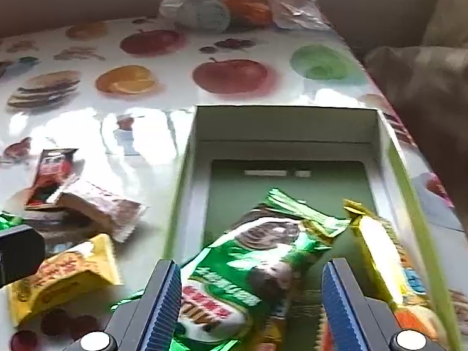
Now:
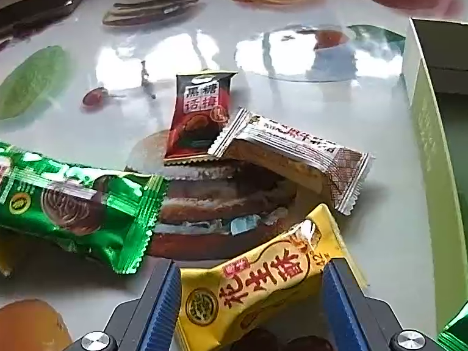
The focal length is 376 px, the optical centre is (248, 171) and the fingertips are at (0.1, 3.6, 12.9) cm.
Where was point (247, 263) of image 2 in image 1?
[48, 264]
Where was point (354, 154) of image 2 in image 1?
[133, 204]
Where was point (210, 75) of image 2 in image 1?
[61, 150]
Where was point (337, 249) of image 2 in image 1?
[104, 261]
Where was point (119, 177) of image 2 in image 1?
out of view
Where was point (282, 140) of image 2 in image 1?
[87, 194]
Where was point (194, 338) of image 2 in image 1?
[19, 310]
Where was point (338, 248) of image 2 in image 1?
[106, 260]
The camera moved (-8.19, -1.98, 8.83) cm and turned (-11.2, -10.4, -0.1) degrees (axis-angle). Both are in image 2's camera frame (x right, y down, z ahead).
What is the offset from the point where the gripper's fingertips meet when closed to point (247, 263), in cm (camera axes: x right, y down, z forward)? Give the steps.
Same point in image 1: (48, 264)
Lens distortion: too large to triangulate
Estimated depth ≈ 13.6 cm
Right of the camera = (x - centre x) × depth / focal length = (247 - 248) × 13.6 / 376 = 0.0 cm
Down from the camera = (y - centre y) × depth / focal length = (263 - 171) × 13.6 / 376 = 3.3 cm
From the fingertips = (right, down, depth) - fingertips = (0.0, 3.3, 13.6) - (0.1, 3.6, 12.9) = (-0.1, -0.3, 0.7) cm
If I closed now, would that point be between the fingertips? maybe
